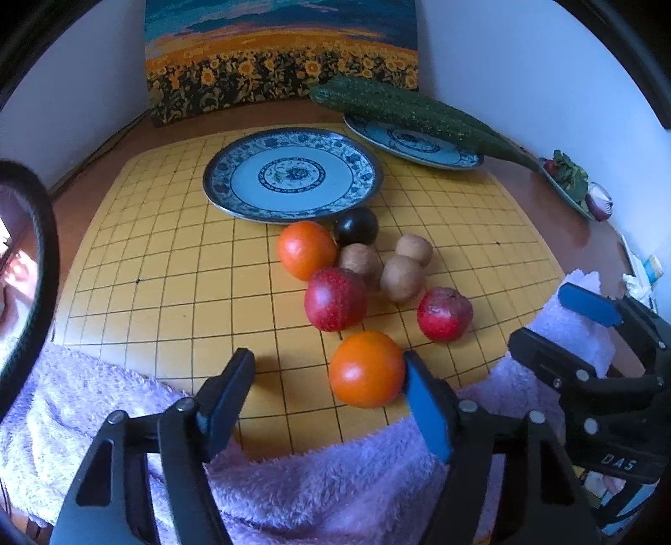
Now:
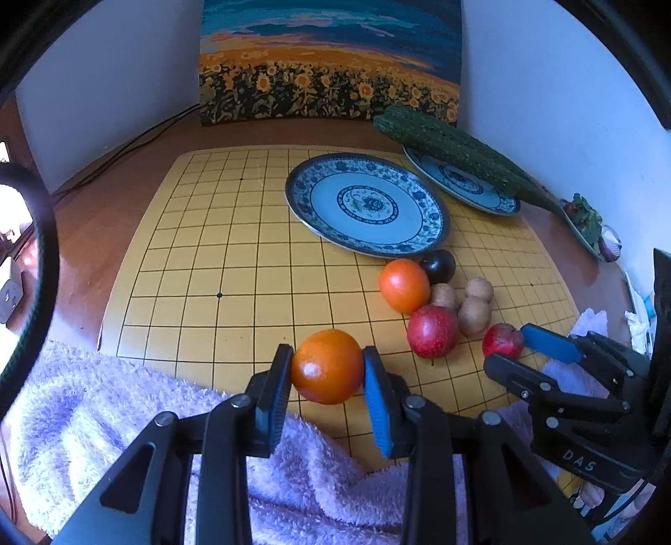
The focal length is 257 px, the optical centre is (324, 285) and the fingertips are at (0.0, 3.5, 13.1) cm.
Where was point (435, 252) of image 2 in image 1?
[350, 210]
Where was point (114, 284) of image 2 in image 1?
[65, 283]
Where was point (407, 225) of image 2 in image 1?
[332, 189]
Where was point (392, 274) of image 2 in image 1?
[289, 239]
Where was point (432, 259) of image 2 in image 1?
[345, 218]
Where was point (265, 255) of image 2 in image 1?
[181, 238]
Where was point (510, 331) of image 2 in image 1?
[448, 297]
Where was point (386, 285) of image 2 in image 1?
[283, 252]
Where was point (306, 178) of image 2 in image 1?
[231, 160]
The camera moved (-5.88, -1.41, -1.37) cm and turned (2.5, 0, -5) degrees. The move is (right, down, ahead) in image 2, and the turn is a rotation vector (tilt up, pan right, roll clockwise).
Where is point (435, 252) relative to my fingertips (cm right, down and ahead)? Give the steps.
Same point in image 1: (350, 210)
Lens distortion: too large to triangulate
Estimated depth ≈ 16.7 cm
Right of the camera ≈ 7.7 cm
Down from the camera ≈ -2.3 cm
From the fingertips = (right, down, depth) - fingertips = (7.7, -2.3, 16.7) - (0.0, 3.5, 13.1) = (7.7, -5.8, 3.6) cm
If I closed now, would that point be between the fingertips? no
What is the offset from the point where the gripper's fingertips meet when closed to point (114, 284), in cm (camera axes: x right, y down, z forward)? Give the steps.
Same point in image 1: (65, 283)
Lens distortion: too large to triangulate
Estimated depth ≈ 14.8 cm
Right of the camera ≈ -16.1 cm
Down from the camera ≈ -0.1 cm
From the fingertips = (right, down, depth) - fingertips = (-16.1, -0.1, 14.8) - (0.0, 3.5, 13.1) = (-16.1, -3.6, 1.7) cm
If I closed now, would that point be between the fingertips? no
